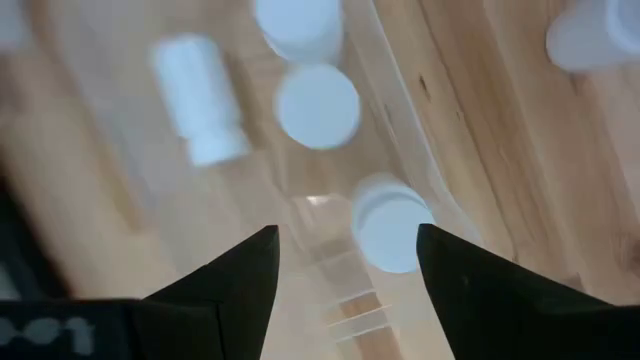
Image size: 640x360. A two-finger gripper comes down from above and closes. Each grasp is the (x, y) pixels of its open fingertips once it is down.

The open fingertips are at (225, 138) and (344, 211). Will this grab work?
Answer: No

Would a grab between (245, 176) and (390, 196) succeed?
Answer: No

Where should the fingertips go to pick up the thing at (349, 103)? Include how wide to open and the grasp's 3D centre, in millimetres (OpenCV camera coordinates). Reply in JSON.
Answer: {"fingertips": [[294, 156], [355, 61]], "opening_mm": 58, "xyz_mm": [1, -38, 170]}

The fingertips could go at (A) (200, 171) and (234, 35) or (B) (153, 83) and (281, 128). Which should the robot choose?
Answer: A

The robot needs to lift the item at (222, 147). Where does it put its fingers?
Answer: [[210, 171], [217, 33]]

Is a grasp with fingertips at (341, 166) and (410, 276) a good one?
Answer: Yes

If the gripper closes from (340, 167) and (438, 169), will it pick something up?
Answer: No

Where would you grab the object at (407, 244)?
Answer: [[333, 210], [430, 222]]

